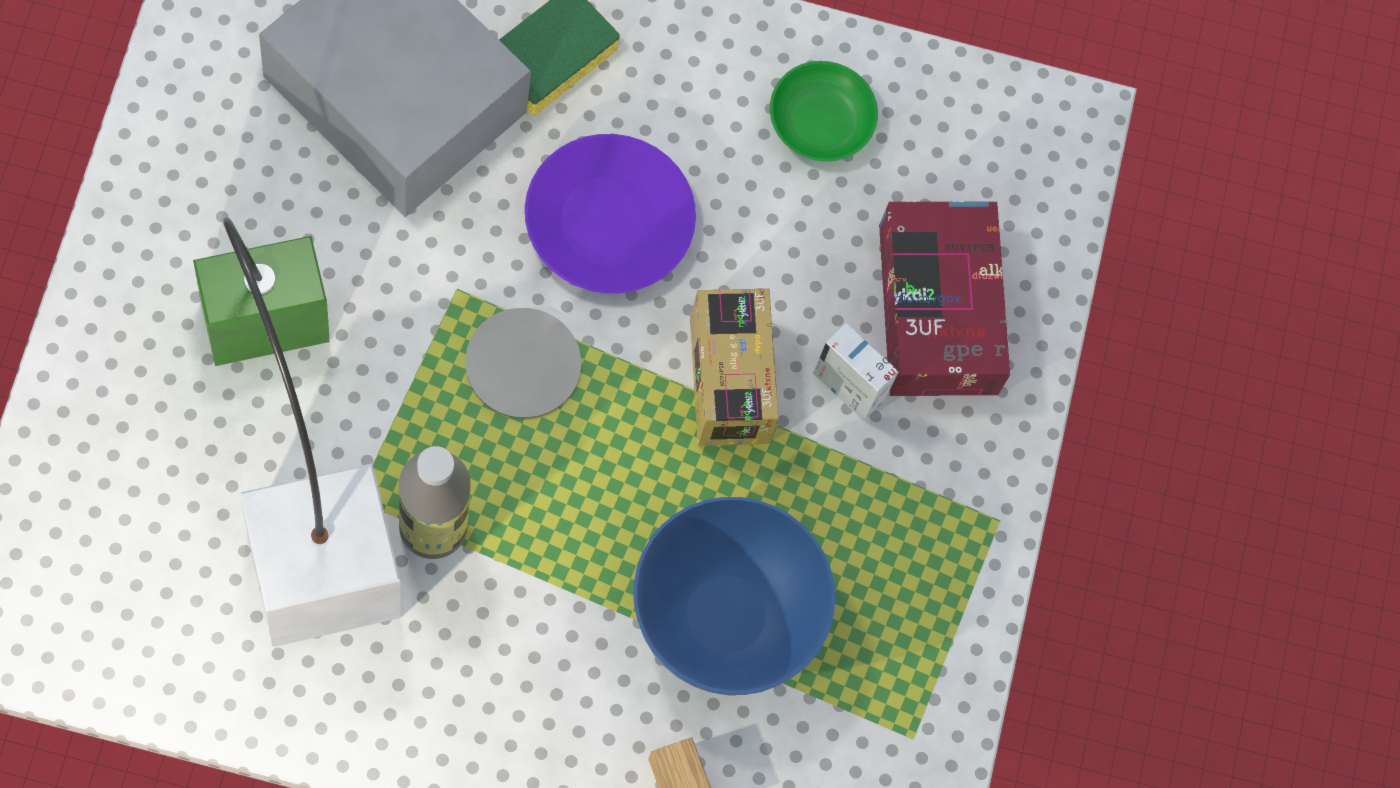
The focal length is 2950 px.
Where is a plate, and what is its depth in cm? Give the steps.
Position in the image: (610, 213)
Edges: (525, 213), (695, 213)
Size in pixels = 695 − 525 = 170 px
Real size ≈ 15.5 cm
Depth = focal length × real size ÷ size in pixels = 2950 × 15.5 ÷ 170 = 269.0 cm
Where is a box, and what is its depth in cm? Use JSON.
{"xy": [397, 86], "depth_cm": 263.7}
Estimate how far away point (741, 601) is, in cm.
261.1
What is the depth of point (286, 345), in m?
2.631
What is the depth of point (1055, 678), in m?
3.459
